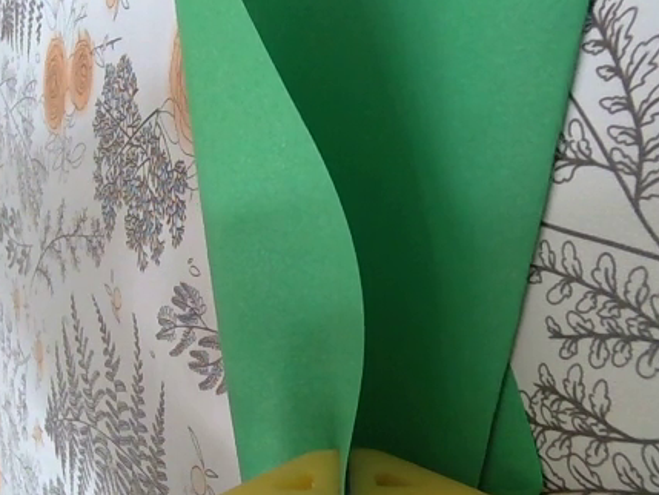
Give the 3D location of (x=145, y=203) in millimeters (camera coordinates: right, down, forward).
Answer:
(-55, -13, 179)

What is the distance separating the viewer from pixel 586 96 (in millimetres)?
68

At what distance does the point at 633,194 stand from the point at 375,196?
1.41 inches

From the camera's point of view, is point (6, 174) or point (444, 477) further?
point (6, 174)

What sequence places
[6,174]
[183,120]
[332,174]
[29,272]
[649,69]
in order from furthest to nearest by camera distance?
[6,174] → [29,272] → [183,120] → [332,174] → [649,69]

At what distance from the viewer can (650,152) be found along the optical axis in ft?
0.206

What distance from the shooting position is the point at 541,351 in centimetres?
7.4

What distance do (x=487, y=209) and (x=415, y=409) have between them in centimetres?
3.1

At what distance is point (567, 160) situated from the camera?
0.071 meters

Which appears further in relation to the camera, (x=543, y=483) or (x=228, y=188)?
(x=228, y=188)

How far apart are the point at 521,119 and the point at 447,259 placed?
2.0cm

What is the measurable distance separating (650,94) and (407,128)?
3.2cm

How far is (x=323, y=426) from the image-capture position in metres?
0.091

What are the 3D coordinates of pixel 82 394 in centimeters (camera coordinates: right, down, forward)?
(-9.8, 5.8, 23.9)

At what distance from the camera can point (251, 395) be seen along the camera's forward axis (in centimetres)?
10.3

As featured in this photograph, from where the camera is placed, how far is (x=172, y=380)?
166mm

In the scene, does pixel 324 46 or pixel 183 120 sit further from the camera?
pixel 183 120

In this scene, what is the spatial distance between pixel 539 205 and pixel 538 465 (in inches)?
1.27

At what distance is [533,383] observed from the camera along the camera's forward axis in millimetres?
75

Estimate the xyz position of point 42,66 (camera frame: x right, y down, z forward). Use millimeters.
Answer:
(-134, -84, 280)

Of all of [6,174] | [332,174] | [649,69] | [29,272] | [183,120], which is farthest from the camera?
[6,174]

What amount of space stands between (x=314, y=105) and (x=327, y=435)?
0.050 meters

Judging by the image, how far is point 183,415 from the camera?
161 millimetres
